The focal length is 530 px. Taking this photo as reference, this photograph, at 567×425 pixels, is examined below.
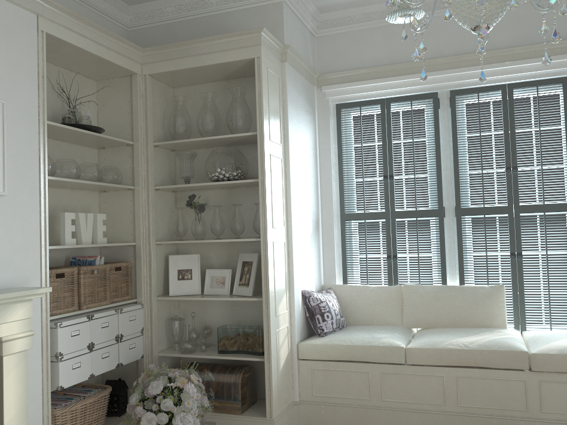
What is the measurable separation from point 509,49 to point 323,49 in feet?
5.04

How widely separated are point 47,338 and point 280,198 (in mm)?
1741

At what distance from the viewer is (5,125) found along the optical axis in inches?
108

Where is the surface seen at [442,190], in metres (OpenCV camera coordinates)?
(1.29, -0.18, 4.30)

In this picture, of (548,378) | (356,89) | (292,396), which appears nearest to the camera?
(548,378)

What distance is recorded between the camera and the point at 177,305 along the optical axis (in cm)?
420

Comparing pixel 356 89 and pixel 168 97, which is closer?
pixel 168 97

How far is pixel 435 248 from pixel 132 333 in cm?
243

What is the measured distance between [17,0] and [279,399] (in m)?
2.89

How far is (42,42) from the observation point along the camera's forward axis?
3.05 meters

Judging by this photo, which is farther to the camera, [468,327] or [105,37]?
[468,327]

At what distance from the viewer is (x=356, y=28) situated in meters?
4.60

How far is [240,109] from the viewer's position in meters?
3.80

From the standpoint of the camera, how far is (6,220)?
276 centimetres

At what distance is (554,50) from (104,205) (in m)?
3.63

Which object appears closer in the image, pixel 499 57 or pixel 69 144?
pixel 69 144

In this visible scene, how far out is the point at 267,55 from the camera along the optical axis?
3.70m

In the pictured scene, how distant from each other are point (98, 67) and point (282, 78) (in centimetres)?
131

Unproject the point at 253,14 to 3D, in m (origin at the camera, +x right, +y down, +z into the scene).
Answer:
(-0.23, -1.53, 4.08)

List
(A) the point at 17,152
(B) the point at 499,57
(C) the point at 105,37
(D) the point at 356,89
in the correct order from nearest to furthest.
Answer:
(A) the point at 17,152 → (C) the point at 105,37 → (B) the point at 499,57 → (D) the point at 356,89

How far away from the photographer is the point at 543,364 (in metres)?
3.31

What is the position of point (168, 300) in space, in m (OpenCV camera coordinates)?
(-0.88, 0.67, 4.08)

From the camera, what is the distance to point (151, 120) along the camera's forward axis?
393 centimetres
